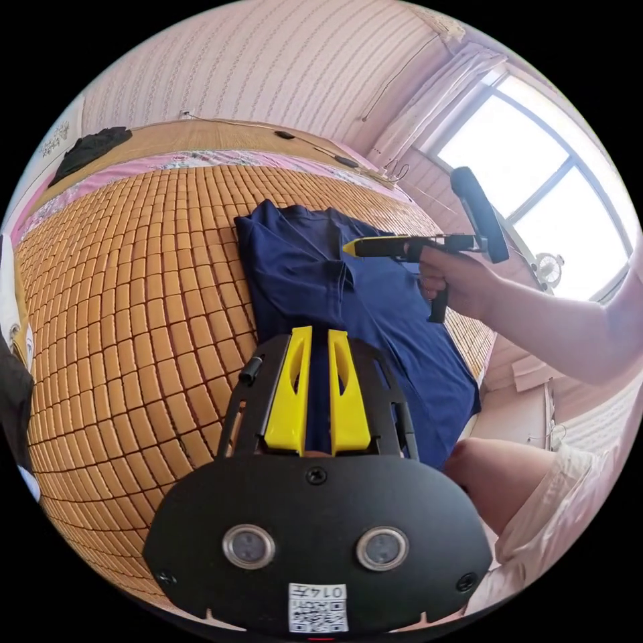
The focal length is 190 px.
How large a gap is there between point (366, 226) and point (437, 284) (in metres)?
0.304

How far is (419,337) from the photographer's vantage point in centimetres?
33.2

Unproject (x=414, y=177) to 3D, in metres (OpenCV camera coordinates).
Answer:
(0.829, -1.385, 1.283)

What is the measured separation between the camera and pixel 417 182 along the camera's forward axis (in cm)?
128.5

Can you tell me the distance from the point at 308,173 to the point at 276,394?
686mm

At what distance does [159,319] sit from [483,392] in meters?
2.052

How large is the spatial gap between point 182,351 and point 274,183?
0.445 metres

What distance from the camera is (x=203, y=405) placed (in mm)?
151

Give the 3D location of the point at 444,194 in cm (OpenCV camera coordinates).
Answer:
(101.6, -112.6, 115.9)

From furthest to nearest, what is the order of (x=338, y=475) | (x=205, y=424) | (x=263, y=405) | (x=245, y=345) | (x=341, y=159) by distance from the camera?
(x=341, y=159) > (x=245, y=345) > (x=205, y=424) > (x=263, y=405) > (x=338, y=475)

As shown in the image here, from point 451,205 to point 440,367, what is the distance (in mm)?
1603

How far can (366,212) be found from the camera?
52.0 centimetres

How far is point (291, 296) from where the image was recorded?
0.245 m

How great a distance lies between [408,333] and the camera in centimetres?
32.3

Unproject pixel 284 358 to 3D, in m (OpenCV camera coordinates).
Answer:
(-0.020, 0.016, 0.095)

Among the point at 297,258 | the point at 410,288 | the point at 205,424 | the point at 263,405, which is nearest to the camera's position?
the point at 263,405

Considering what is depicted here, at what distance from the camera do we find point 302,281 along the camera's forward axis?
26.6 centimetres

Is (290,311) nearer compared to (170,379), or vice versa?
(170,379)

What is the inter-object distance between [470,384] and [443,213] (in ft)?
5.108

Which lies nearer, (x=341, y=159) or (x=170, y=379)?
(x=170, y=379)

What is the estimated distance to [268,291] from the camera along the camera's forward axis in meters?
0.234

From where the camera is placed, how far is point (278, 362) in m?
0.091

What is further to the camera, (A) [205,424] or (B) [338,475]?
(A) [205,424]
